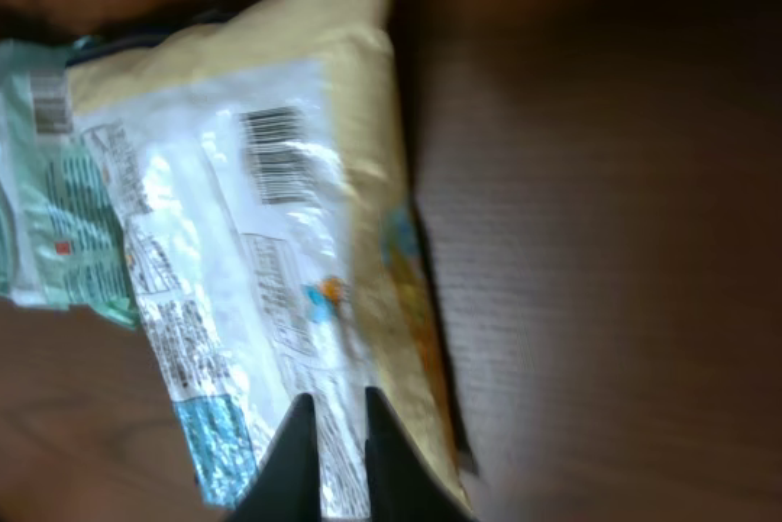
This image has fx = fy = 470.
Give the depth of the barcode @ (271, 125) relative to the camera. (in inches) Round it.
Roughly 5 in.
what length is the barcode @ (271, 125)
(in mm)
Around 26 mm long.
